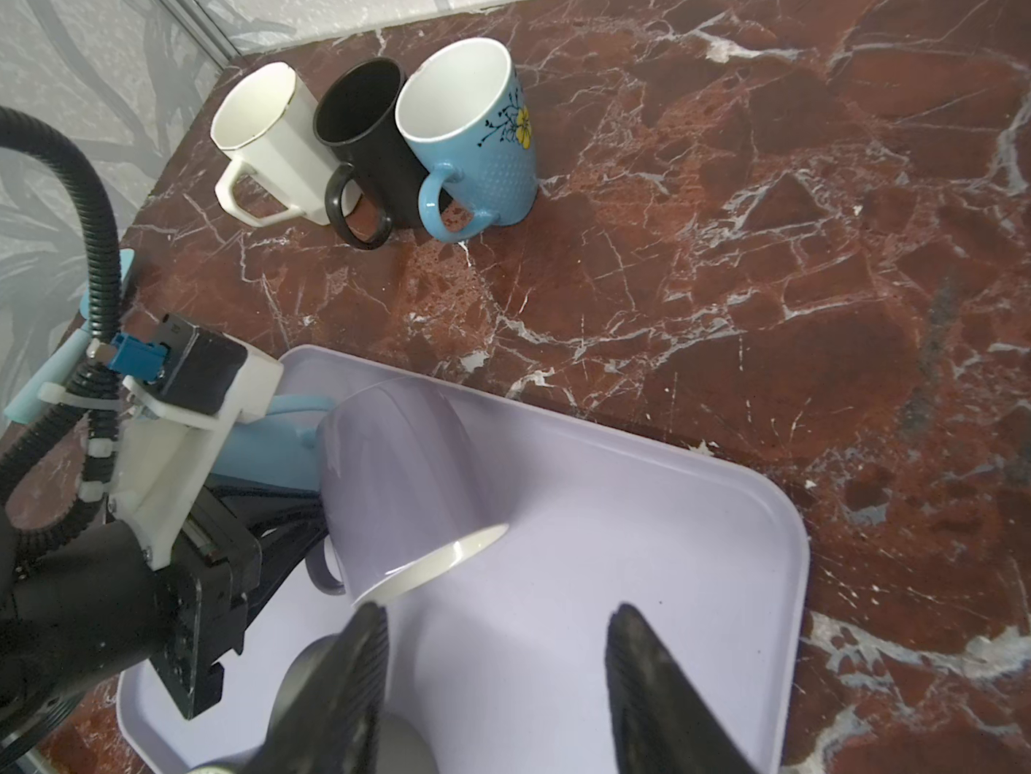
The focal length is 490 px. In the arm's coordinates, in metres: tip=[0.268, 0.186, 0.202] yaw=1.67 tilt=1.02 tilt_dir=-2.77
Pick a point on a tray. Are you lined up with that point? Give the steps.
Tray: pixel (646, 524)
Spot straight below the gripper: (634, 630)
Gap right in the image ≈ 0.014 m
Gap up in the image ≈ 0.047 m
Image right, in the arm's axes = (cos(yaw), sin(yaw)) = (cos(1.67), sin(1.67)) = (-0.099, 0.995)
Image up, in the arm's axes = (-sin(yaw), cos(yaw)) = (-0.995, -0.099)
Move = gap right * image right + gap up * image up = 0.014 * (-0.099, 0.995) + 0.047 * (-0.995, -0.099) = (-0.048, 0.009) m
Goal = tip + move = (0.268, 0.186) + (-0.048, 0.009) = (0.220, 0.195) m
Distance to move = sqrt((-0.048)^2 + 0.009^2) = 0.049 m
Lined up (within 0.02 m)? 0.049 >= 0.02, so no
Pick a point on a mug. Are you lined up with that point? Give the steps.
Mug: pixel (296, 159)
Spot straight below the gripper: (634, 630)
Gap right in the image ≈ -0.212 m
Gap up in the image ≈ 0.316 m
Image right, in the arm's axes = (cos(yaw), sin(yaw)) = (cos(1.67), sin(1.67)) = (-0.099, 0.995)
Image up, in the arm's axes = (-sin(yaw), cos(yaw)) = (-0.995, -0.099)
Move = gap right * image right + gap up * image up = -0.212 * (-0.099, 0.995) + 0.316 * (-0.995, -0.099) = (-0.293, -0.242) m
Goal = tip + move = (0.268, 0.186) + (-0.293, -0.242) = (-0.025, -0.056) m
Distance to move = sqrt((-0.293)^2 + (-0.242)^2) = 0.380 m
Lined up (within 0.02 m)? 0.380 >= 0.02, so no
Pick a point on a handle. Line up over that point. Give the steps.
Handle: pixel (238, 168)
Spot straight below the gripper: (634, 630)
Gap right in the image ≈ -0.247 m
Gap up in the image ≈ 0.301 m
Image right, in the arm's axes = (cos(yaw), sin(yaw)) = (cos(1.67), sin(1.67)) = (-0.099, 0.995)
Image up, in the arm's axes = (-sin(yaw), cos(yaw)) = (-0.995, -0.099)
Move = gap right * image right + gap up * image up = -0.247 * (-0.099, 0.995) + 0.301 * (-0.995, -0.099) = (-0.275, -0.276) m
Goal = tip + move = (0.268, 0.186) + (-0.275, -0.276) = (-0.007, -0.090) m
Distance to move = sqrt((-0.275)^2 + (-0.276)^2) = 0.390 m
Already lined up (within 0.02 m)? 0.390 >= 0.02, so no
